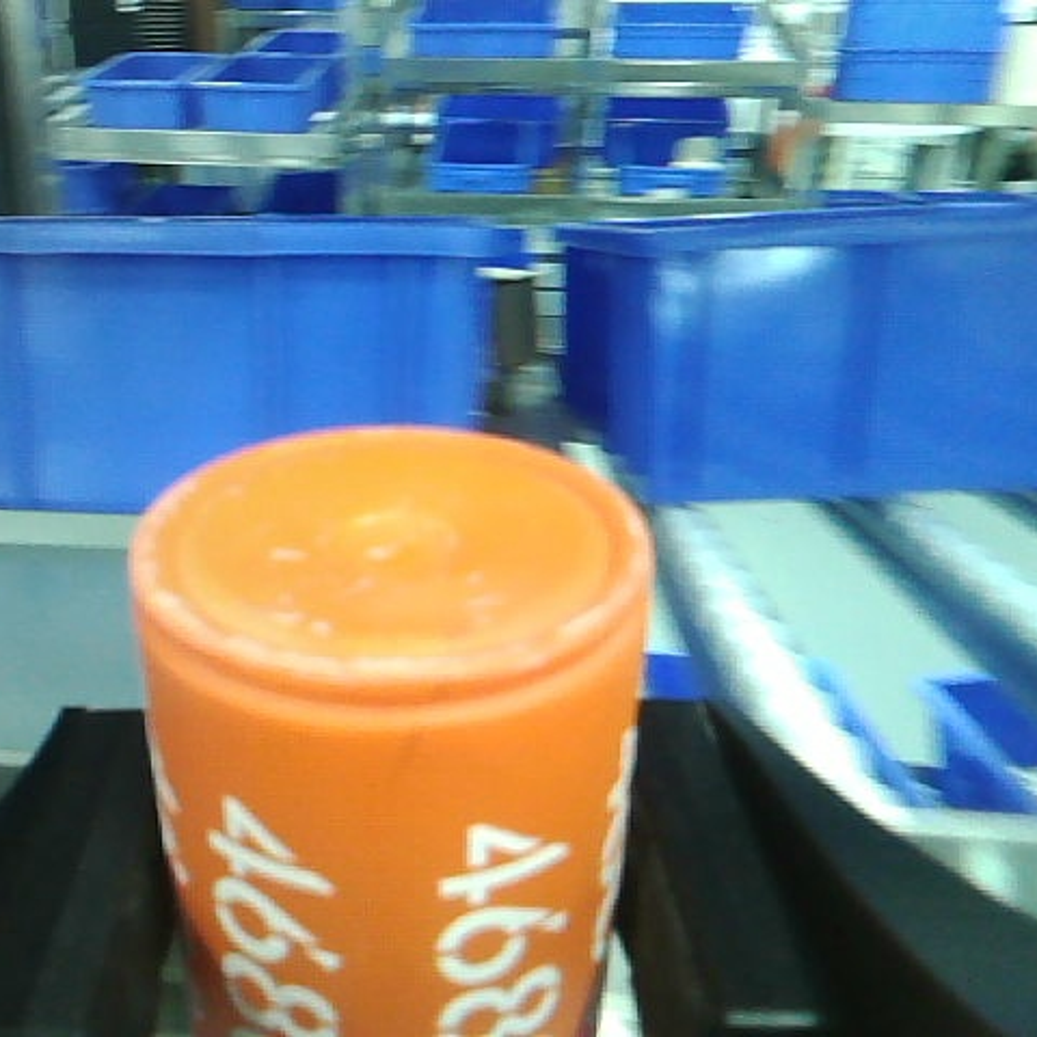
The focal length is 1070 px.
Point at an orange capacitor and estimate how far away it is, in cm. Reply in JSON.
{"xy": [389, 714], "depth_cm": 7.3}
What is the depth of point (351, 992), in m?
0.082
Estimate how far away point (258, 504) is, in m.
0.093
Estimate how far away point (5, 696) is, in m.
0.402
